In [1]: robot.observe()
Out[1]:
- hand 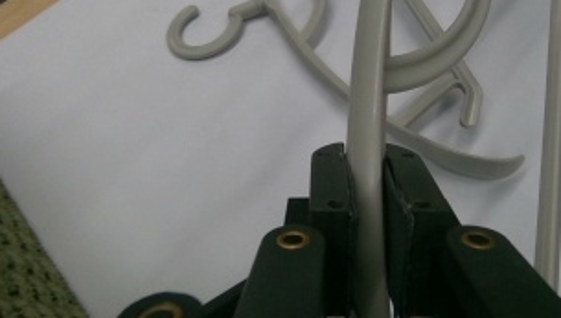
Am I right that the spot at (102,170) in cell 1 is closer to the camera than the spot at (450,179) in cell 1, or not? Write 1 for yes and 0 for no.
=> 0
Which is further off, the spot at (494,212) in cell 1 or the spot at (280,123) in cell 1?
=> spot at (280,123) in cell 1
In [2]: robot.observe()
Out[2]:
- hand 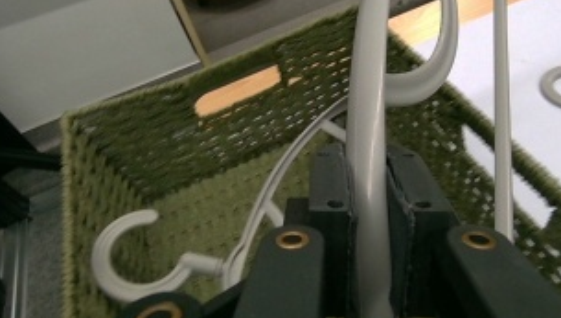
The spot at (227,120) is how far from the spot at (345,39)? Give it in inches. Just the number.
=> 5.1
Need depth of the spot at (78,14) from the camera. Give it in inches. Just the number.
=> 48.6
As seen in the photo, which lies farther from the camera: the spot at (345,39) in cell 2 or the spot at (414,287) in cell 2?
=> spot at (345,39) in cell 2
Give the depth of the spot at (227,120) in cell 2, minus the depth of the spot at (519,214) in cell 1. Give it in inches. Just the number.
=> 6.5
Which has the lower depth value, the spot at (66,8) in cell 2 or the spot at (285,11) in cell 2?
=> spot at (66,8) in cell 2
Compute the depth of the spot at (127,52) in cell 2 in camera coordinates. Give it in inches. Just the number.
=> 53.8
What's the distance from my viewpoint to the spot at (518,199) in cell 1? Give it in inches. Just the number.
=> 8.2
